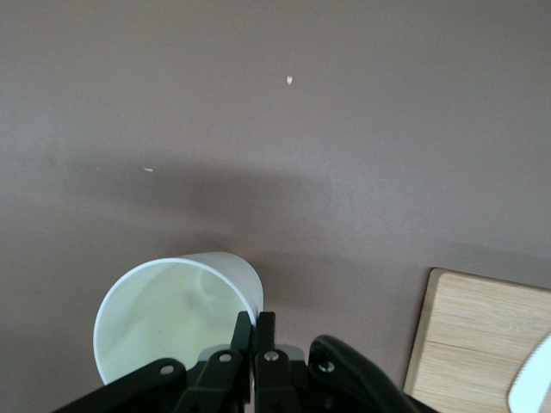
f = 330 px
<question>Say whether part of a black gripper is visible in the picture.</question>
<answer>Yes</answer>
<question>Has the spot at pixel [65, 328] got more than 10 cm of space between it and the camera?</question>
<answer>yes</answer>
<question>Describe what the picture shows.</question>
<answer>A black gripper is at a white cup on a plain grey-brown surface, with a light wooden board holding a partly visible white object at the right and a few tiny white specks nearby.</answer>
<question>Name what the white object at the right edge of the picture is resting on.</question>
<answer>A wooden board</answer>
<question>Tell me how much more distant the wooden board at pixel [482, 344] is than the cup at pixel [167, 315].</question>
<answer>4.6 cm</answer>
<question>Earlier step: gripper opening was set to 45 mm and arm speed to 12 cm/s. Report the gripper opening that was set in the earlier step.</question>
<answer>45 mm</answer>
